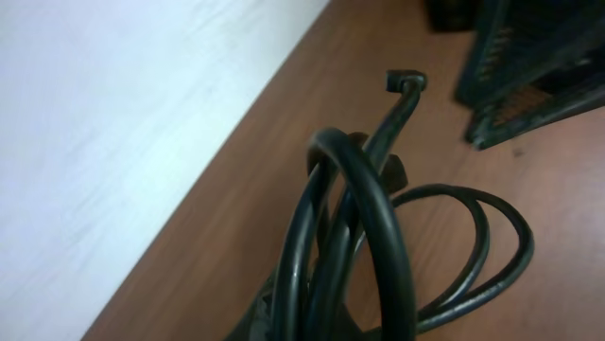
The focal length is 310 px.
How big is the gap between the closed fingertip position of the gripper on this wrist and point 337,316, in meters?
0.033

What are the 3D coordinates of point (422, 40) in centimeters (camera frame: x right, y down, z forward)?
(21.8, -23.9, 55.9)

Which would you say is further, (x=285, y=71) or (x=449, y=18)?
(x=285, y=71)

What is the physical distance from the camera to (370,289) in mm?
384

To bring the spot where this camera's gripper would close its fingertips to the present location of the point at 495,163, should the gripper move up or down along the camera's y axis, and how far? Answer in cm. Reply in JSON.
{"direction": "up", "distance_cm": 4.4}

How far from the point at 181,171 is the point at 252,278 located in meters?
0.240

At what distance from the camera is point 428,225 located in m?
0.396

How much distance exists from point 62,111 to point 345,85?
0.435 metres

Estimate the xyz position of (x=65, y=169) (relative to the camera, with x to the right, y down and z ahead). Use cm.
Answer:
(-32.3, -0.3, 41.3)

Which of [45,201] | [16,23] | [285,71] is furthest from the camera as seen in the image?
[285,71]

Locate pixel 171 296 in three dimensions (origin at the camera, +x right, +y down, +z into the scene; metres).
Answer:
(-0.208, 0.198, 0.484)

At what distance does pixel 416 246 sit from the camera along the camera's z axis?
15.34 inches

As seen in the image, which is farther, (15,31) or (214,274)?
(214,274)

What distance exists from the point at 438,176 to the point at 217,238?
353mm

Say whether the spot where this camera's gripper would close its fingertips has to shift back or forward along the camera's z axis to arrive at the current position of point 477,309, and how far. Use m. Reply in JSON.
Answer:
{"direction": "forward", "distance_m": 0.240}

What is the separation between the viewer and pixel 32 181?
389mm

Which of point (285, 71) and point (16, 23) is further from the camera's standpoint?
point (285, 71)

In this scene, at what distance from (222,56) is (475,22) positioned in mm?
435

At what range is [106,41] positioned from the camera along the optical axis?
402 millimetres

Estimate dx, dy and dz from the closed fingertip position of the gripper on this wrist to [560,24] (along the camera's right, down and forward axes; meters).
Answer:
(0.117, -0.100, 0.042)

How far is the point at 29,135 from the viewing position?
372 mm

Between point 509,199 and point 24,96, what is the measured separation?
0.596 metres

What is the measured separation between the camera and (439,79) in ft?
1.651

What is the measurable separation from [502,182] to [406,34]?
0.339 meters

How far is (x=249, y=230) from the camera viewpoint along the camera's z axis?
0.491 m

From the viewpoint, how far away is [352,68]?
1.926ft

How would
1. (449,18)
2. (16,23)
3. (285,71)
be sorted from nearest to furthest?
(449,18)
(16,23)
(285,71)
